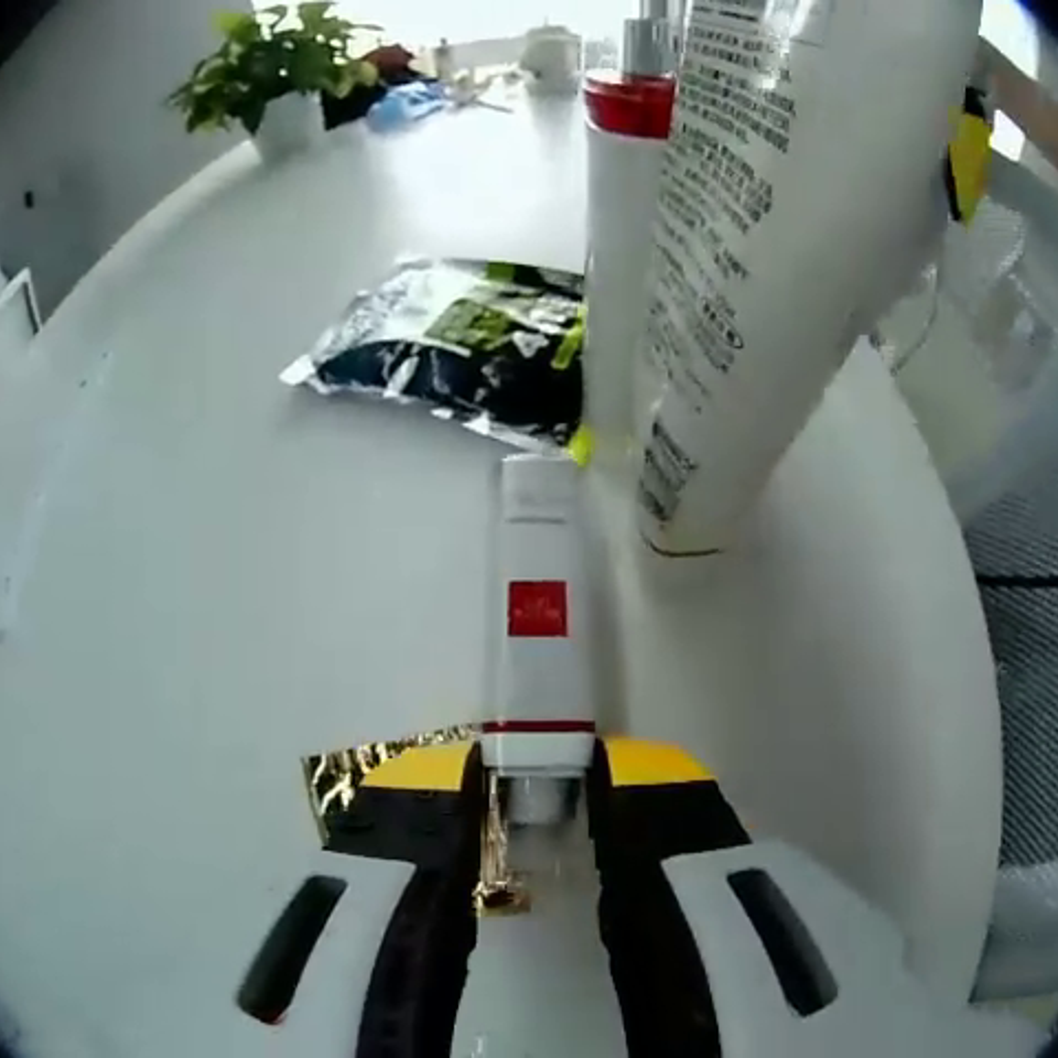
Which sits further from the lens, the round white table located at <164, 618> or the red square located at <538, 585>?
The round white table
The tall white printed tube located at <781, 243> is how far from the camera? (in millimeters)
~41 mm
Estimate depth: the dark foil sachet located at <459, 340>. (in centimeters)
~20.1 cm
